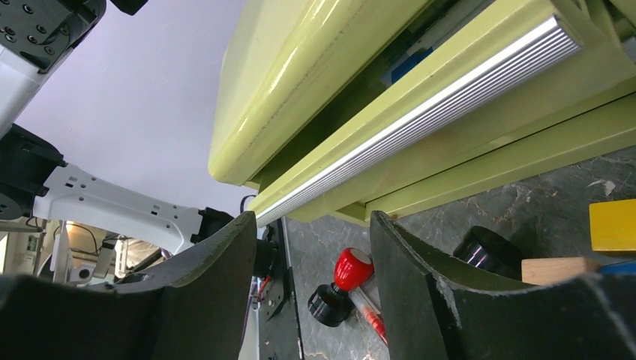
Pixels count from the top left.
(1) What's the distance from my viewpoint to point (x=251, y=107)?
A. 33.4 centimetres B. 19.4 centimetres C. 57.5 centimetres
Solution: B
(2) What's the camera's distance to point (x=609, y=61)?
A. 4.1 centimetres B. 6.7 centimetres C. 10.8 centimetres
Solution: C
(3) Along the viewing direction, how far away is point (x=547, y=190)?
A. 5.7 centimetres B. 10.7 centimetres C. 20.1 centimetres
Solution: C
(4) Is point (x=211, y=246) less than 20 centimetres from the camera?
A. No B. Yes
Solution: B
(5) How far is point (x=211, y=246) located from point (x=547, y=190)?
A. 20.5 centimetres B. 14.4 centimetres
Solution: A
